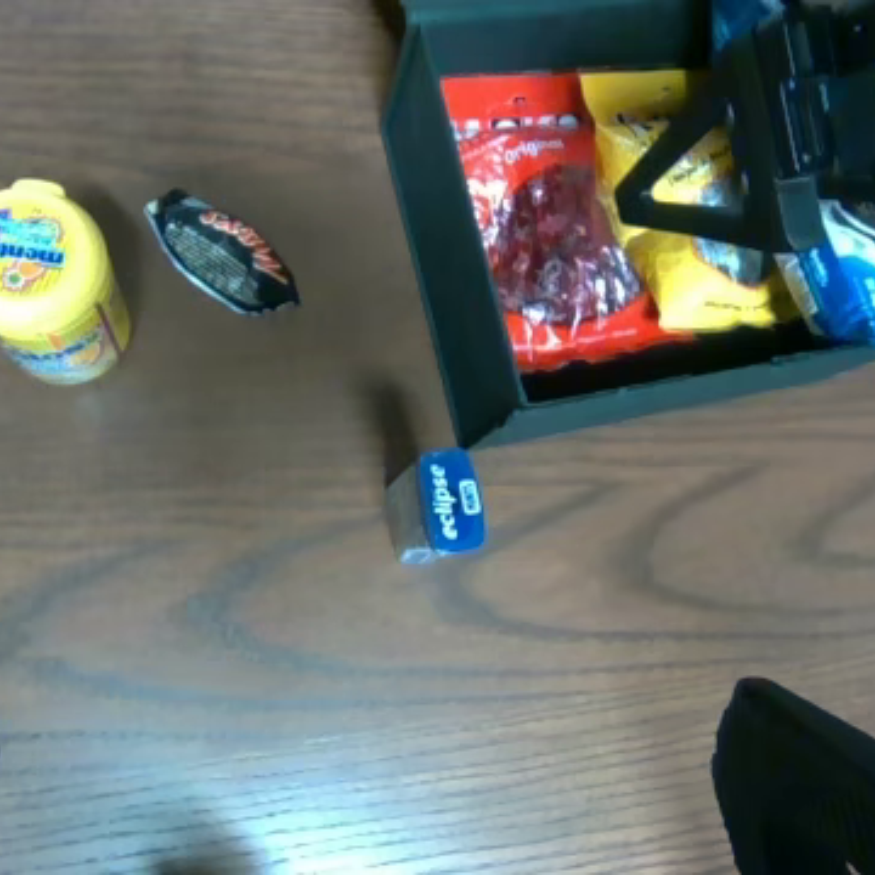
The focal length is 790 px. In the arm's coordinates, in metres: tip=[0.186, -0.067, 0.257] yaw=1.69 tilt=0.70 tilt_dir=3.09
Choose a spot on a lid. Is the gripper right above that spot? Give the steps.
Lid: at (27, 241)
Where the gripper would land: (258, 651)
Offset right in the picture ≈ -0.091 m
Offset up in the picture ≈ 0.144 m
Picture right, in the arm's axes = (cos(yaw), sin(yaw)) = (cos(1.69), sin(1.69)) = (-0.119, 0.993)
Picture up, in the arm's axes = (-sin(yaw), cos(yaw)) = (-0.993, -0.119)
Move = offset right × picture right + offset up × picture up = -0.091 × (-0.119, 0.993) + 0.144 × (-0.993, -0.119) = (-0.132, -0.107) m
New position = tip + move = (0.186, -0.067) + (-0.132, -0.107) = (0.054, -0.174) m
Length of the move = √((-0.132)² + (-0.107)²) = 0.170 m
Lined up (within 0.02 m)? 0.170 ≥ 0.02, so no
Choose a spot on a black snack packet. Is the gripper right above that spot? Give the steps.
Black snack packet: at (222, 253)
Where the gripper would land: (258, 651)
Offset right in the picture ≈ -0.024 m
Offset up in the picture ≈ 0.182 m
Picture right, in the arm's axes = (cos(yaw), sin(yaw)) = (cos(1.69), sin(1.69)) = (-0.119, 0.993)
Picture up, in the arm's axes = (-sin(yaw), cos(yaw)) = (-0.993, -0.119)
Move = offset right × picture right + offset up × picture up = -0.024 × (-0.119, 0.993) + 0.182 × (-0.993, -0.119) = (-0.178, -0.045) m
New position = tip + move = (0.186, -0.067) + (-0.178, -0.045) = (0.008, -0.112) m
Length of the move = √((-0.178)² + (-0.045)²) = 0.184 m
Lined up (within 0.02 m)? 0.184 ≥ 0.02, so no
